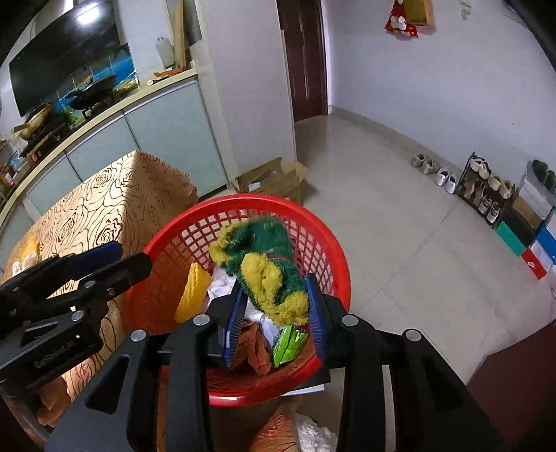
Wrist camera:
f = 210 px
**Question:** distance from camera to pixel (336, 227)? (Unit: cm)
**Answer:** Approx. 103.0 cm.

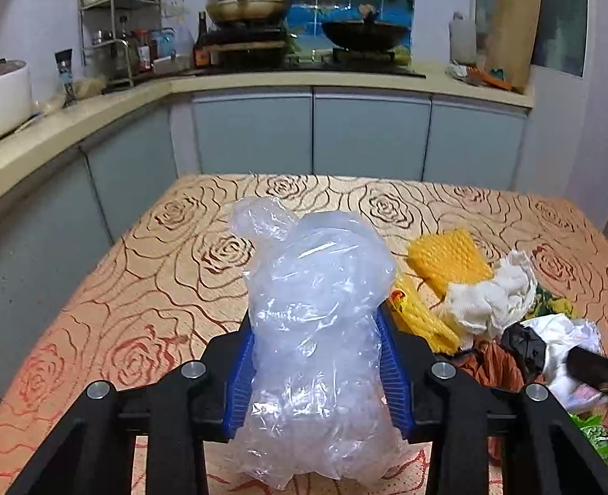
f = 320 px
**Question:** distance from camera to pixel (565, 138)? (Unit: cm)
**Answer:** Approx. 68.9 cm.

